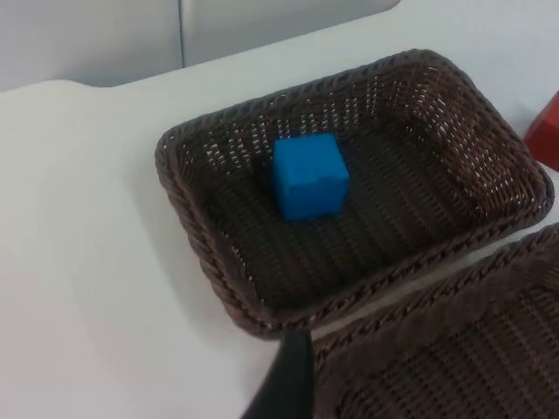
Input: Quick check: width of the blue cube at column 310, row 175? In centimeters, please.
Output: 6.0
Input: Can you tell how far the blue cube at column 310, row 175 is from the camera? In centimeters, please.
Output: 41.9
